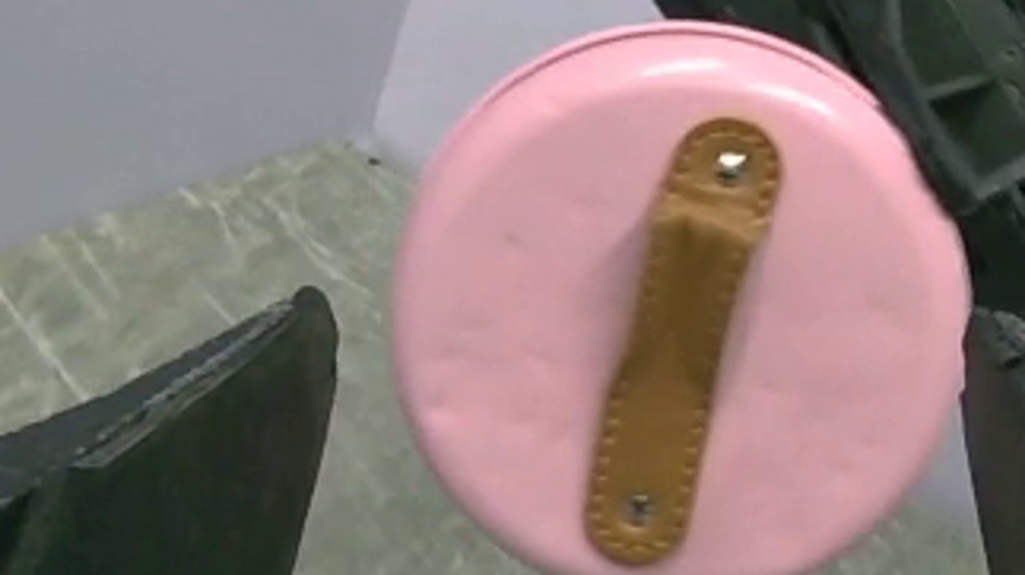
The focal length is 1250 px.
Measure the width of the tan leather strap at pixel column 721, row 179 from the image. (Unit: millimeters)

approx. 16mm

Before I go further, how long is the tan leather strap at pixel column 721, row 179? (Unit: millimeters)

approx. 80mm

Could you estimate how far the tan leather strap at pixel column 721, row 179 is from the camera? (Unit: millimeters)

approx. 209mm

